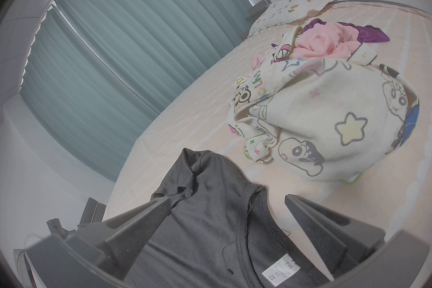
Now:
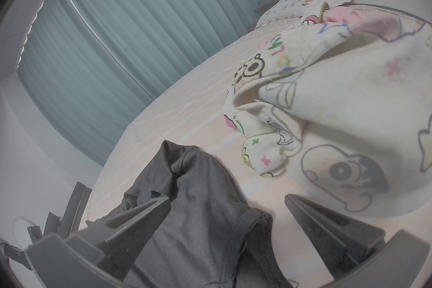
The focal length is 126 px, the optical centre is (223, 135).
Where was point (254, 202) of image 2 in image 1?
[255, 182]
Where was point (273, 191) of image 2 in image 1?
[267, 173]
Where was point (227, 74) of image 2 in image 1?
[227, 88]
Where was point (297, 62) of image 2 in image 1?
[270, 90]
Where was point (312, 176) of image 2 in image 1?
[284, 157]
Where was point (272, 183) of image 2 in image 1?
[265, 168]
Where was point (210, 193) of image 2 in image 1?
[224, 180]
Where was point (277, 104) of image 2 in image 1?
[259, 118]
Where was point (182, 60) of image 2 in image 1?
[182, 73]
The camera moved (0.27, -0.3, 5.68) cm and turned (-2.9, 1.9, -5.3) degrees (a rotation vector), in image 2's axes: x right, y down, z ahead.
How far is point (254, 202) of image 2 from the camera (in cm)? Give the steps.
In image 1: (255, 182)
Lens distortion: too large to triangulate
Estimated depth ≈ 10.2 cm
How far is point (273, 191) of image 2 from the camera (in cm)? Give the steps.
In image 1: (267, 173)
Lens distortion: too large to triangulate
Estimated depth ≈ 10.0 cm
